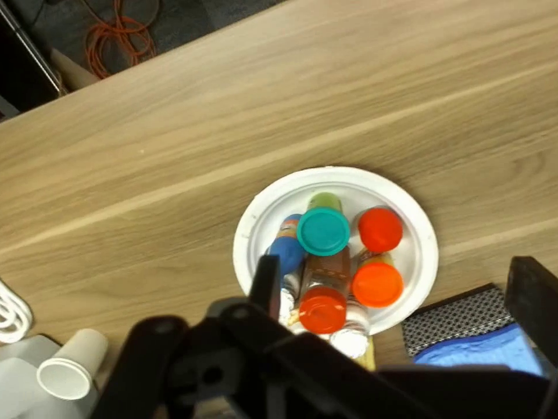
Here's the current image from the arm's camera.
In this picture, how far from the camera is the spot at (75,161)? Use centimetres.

47.1

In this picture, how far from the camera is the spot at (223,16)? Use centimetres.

142.3

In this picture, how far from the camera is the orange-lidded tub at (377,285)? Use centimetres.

42.1

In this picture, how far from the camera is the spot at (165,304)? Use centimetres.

54.0

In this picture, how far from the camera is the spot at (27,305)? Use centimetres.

56.9

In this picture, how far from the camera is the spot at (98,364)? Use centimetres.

55.5

